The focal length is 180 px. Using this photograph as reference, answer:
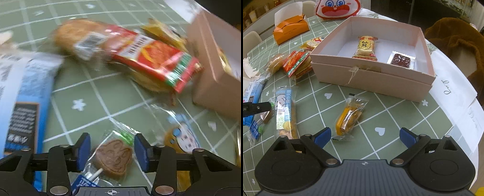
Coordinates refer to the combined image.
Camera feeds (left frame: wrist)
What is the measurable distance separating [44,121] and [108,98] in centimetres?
7.7

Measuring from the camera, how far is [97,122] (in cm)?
18.3

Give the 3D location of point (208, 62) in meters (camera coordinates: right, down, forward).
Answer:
(0.124, -0.050, 0.226)

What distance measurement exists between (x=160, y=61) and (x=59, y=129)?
141mm

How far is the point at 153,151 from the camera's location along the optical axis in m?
0.108

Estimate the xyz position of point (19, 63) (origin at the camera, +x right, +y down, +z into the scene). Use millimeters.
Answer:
(-110, -38, 169)

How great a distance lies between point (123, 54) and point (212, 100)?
0.137 m

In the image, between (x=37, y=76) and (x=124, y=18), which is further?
(x=124, y=18)

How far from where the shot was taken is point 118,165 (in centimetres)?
14.4

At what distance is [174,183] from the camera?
2.62 inches

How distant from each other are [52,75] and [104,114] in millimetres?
71

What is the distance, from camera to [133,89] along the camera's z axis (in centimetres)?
22.1

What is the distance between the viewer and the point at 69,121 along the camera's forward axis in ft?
0.575

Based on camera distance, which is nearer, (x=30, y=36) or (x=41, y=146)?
(x=41, y=146)

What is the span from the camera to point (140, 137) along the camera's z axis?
136 mm

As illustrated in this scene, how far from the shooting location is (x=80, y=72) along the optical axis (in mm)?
212

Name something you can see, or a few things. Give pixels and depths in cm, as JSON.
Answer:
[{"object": "chocolate lollipop", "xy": [113, 157], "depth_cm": 14.7}, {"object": "desk", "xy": [87, 86], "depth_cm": 20.4}]
